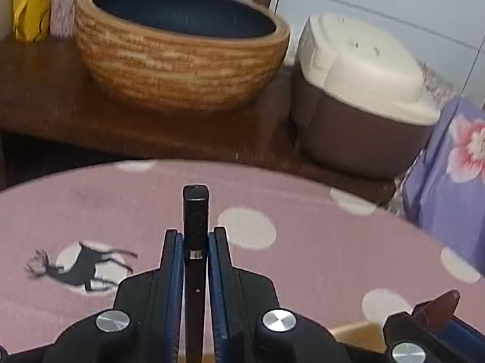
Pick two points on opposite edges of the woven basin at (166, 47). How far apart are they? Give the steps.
True size ≈ 33.2 cm
Opposite edges: (77, 30), (279, 68)
Apparent size = √((279 − 77)² + (68 − 30)²) = 206 px
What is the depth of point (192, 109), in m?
0.654
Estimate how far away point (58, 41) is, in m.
0.867
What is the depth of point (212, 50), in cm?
58.3
